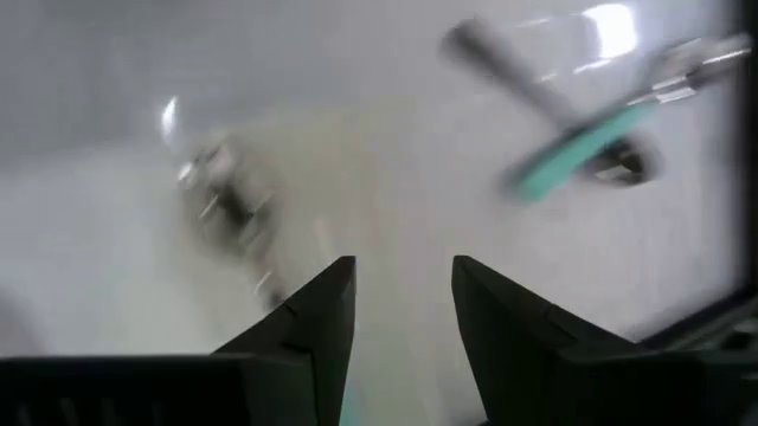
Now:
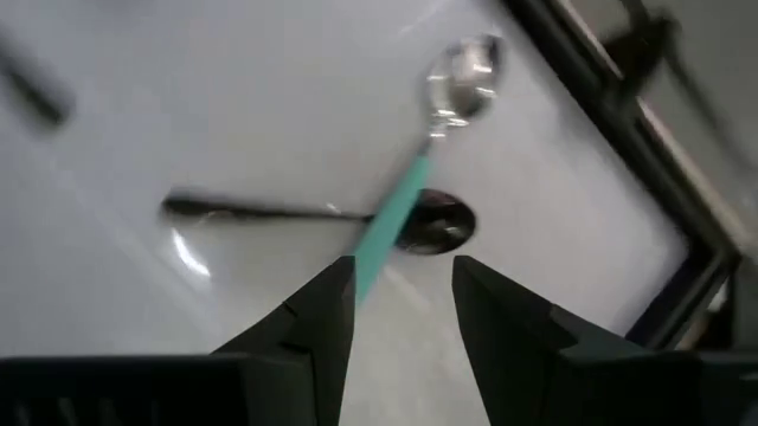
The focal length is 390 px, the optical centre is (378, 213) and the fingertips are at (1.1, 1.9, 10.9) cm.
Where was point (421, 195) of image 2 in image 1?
[616, 139]
